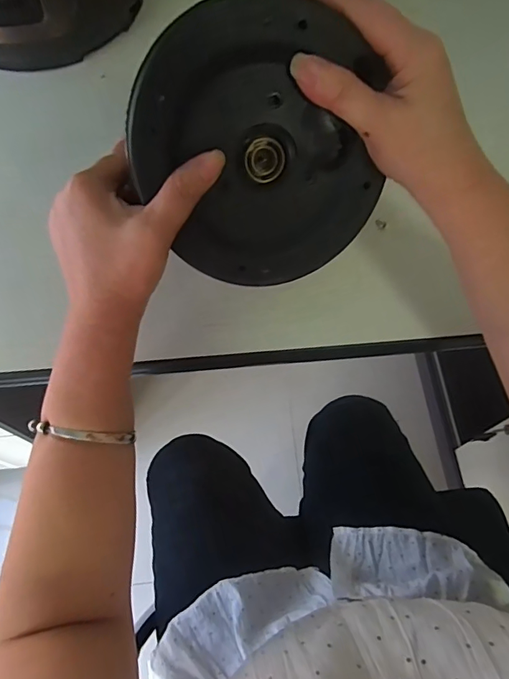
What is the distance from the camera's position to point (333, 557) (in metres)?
0.477

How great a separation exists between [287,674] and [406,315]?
0.272m

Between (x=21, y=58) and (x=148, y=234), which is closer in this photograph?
(x=148, y=234)

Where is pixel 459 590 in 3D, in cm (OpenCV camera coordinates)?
(19.6, 24.1, 41.4)

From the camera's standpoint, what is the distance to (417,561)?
0.464 m

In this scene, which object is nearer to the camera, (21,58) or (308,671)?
(308,671)

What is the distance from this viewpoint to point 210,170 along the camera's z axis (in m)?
0.257

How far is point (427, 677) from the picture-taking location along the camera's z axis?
0.215 m

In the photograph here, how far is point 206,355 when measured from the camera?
1.263 ft

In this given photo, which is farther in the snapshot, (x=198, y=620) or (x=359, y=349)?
(x=198, y=620)

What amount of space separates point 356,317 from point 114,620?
29.0 cm

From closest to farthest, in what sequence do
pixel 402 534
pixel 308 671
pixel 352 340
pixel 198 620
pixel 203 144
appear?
pixel 308 671, pixel 203 144, pixel 352 340, pixel 198 620, pixel 402 534

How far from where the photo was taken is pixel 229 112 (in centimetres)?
25.8

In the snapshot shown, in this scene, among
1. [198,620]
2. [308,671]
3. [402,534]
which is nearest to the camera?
[308,671]

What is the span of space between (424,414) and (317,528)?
2.017 feet

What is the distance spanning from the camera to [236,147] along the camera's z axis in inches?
10.59

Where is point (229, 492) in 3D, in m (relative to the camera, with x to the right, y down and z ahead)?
(-0.032, 0.206, 0.591)

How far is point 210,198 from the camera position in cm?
27.3

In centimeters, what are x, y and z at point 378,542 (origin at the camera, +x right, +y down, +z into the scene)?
(13.8, 22.6, 48.7)

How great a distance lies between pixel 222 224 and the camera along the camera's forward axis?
11.09 inches

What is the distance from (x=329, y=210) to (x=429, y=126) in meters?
0.071

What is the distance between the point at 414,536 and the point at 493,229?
1.178 ft

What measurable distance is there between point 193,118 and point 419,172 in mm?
127
